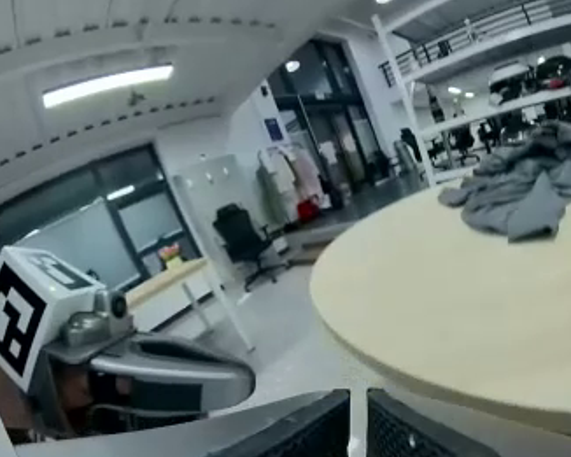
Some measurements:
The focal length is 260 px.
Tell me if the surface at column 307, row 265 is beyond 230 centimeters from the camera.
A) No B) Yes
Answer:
B
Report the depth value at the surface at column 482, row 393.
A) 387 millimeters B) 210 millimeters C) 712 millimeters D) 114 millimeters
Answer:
D
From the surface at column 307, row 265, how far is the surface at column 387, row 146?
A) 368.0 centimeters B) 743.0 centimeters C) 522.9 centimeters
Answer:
C
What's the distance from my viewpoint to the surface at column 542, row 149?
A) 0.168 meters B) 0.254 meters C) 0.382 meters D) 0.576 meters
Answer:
C
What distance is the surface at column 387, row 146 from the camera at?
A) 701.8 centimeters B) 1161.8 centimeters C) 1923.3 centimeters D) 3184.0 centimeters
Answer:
A
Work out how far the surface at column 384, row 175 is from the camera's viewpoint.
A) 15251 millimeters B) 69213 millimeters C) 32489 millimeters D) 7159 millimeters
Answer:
D
